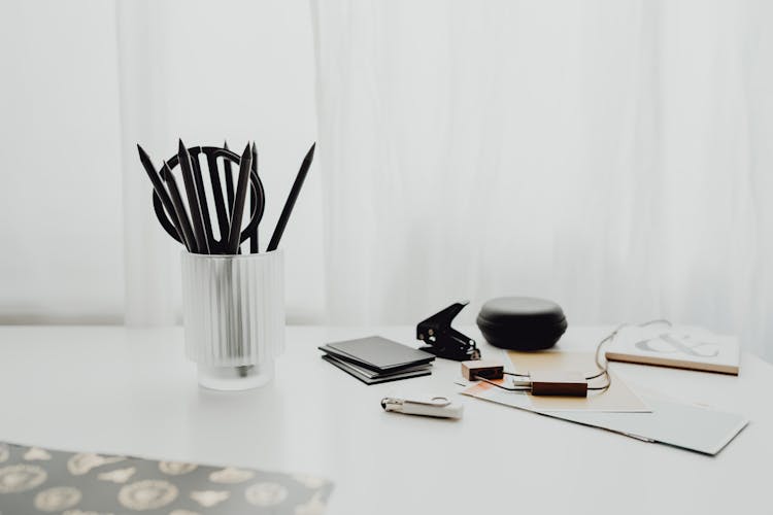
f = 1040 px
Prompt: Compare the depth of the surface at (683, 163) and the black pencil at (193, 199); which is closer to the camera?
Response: black pencil at (193, 199)

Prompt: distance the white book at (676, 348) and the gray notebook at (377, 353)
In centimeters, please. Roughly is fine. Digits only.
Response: 28

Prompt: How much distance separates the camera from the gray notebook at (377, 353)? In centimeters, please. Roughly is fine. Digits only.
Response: 95

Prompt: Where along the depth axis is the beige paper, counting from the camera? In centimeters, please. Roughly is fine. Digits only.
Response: 94

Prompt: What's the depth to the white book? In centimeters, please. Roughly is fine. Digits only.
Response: 98

